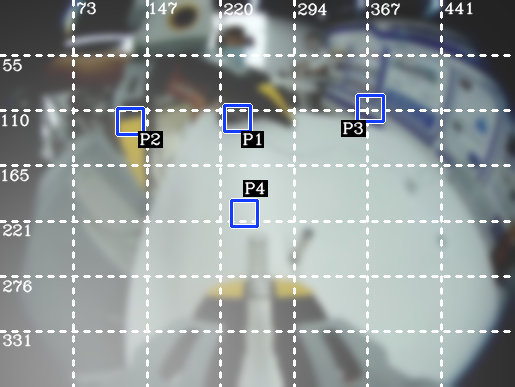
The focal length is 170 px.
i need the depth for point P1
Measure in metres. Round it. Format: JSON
{"answer_m": 0.49}
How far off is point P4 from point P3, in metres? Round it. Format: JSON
{"answer_m": 3.09}
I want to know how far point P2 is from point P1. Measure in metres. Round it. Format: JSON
{"answer_m": 0.46}
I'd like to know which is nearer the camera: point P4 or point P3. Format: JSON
{"answer": "point P4"}
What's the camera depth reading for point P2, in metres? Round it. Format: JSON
{"answer_m": 0.08}
